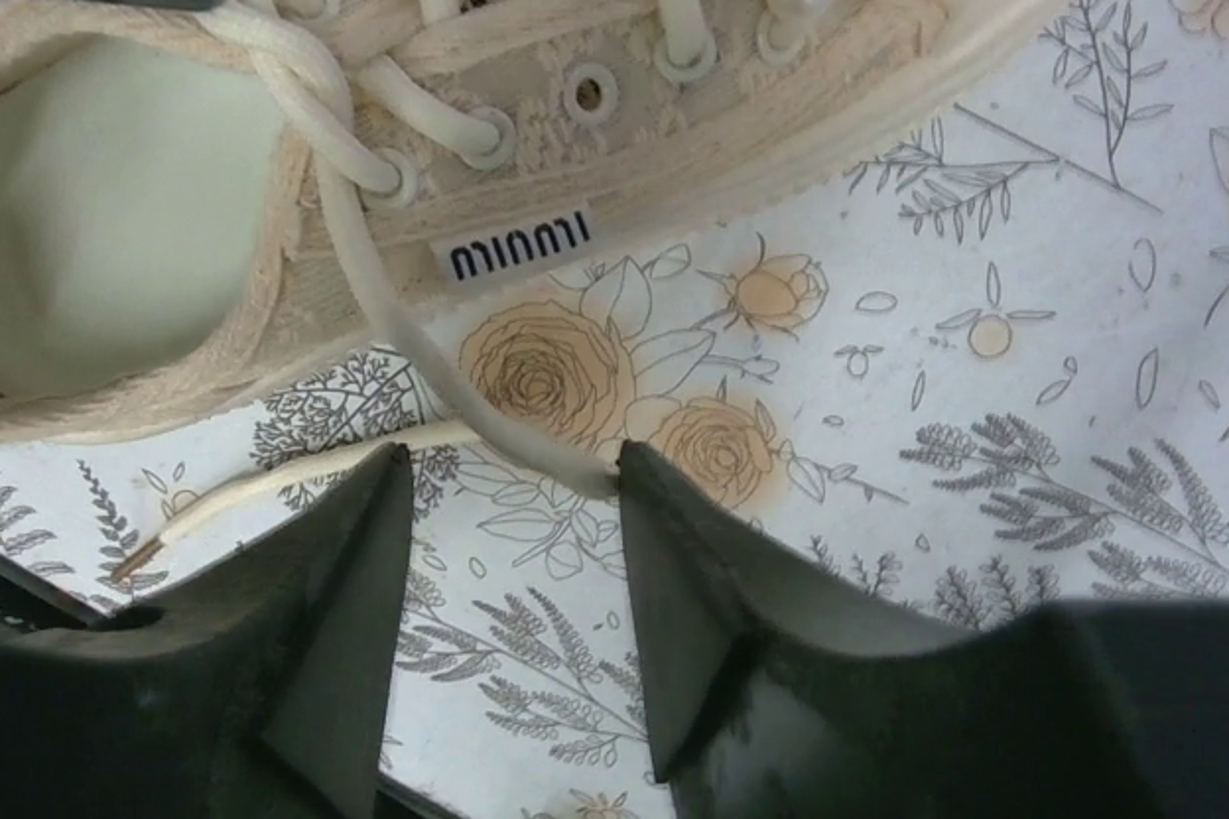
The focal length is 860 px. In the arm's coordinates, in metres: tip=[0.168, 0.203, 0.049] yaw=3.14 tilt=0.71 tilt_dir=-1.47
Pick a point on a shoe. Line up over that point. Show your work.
Shoe: pixel (146, 203)
Where the gripper would land: (533, 402)
Error right in the image: about -0.062 m
Error up in the image: about 0.046 m
Image right, in the arm's axes = (cos(yaw), sin(yaw)) = (cos(3.14), sin(3.14)) = (-1.000, 0.002)
Image up, in the arm's axes = (-sin(yaw), cos(yaw)) = (-0.002, -1.000)
Move = error right * image right + error up * image up = -0.062 * (-1.000, 0.002) + 0.046 * (-0.002, -1.000) = (0.062, -0.046) m
Target = tip + move = (0.168, 0.203) + (0.062, -0.046) = (0.230, 0.157) m
Length of the move = sqrt(0.062^2 + (-0.046)^2) = 0.077 m
Lined up already (within 0.02 m)? 0.077 >= 0.02, so no
